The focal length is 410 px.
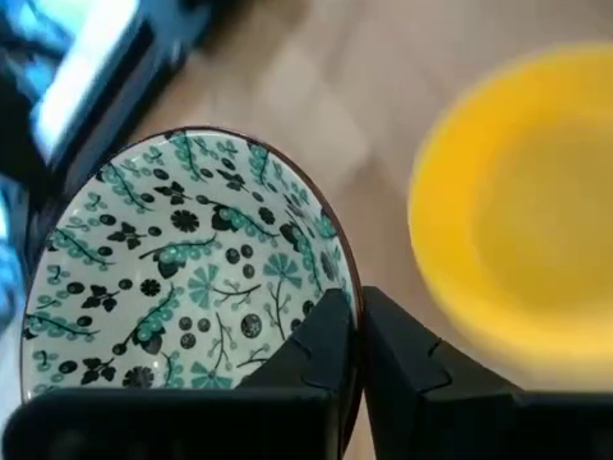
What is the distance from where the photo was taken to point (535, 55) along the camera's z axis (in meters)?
0.212

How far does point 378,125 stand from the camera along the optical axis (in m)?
0.262

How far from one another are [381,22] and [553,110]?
5.35 inches

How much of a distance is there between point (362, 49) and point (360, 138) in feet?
0.203

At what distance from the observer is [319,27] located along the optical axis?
0.297 m

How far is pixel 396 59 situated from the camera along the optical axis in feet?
0.854

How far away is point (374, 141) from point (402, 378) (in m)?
0.217

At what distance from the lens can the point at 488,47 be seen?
0.228m

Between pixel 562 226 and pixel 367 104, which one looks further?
pixel 367 104

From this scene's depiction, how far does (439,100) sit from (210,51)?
0.221 metres

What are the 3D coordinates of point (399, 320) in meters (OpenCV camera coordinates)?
(0.018, 0.018, 0.080)

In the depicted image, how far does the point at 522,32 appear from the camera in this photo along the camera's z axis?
0.716 ft

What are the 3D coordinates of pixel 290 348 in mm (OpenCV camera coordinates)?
(-3, 20, 69)

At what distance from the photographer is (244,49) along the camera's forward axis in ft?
1.117

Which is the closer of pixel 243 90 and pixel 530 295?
pixel 530 295

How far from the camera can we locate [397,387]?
65 mm

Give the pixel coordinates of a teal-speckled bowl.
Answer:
[178, 274]

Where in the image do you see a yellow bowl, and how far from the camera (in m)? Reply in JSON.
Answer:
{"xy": [574, 211], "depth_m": 0.186}

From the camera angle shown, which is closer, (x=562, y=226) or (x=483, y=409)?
(x=483, y=409)
